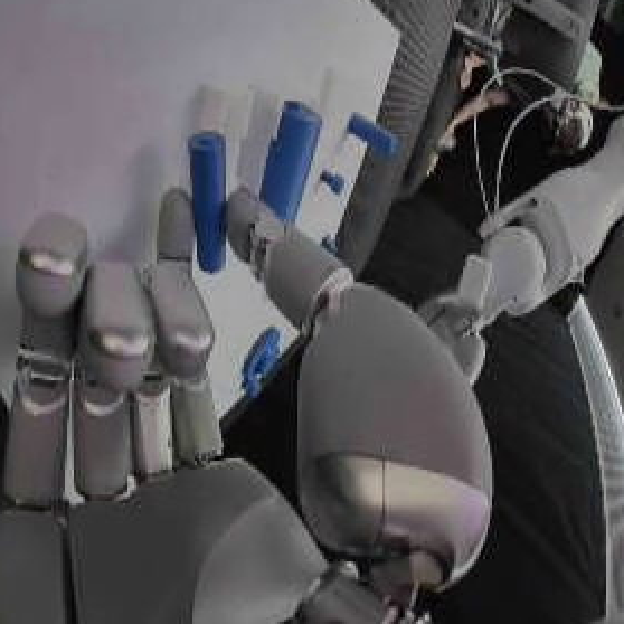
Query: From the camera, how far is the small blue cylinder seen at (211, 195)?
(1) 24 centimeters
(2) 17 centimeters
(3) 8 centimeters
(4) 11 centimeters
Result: 4
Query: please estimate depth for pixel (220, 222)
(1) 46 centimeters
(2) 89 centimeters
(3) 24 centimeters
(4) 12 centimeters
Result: 4
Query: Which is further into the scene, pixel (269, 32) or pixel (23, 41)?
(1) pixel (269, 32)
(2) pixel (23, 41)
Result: 1
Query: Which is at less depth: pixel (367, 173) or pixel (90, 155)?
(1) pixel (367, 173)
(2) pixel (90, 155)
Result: 2
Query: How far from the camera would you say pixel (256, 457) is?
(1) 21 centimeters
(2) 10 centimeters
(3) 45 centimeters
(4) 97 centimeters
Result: 3
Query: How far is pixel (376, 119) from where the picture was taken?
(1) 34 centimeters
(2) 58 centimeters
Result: 1
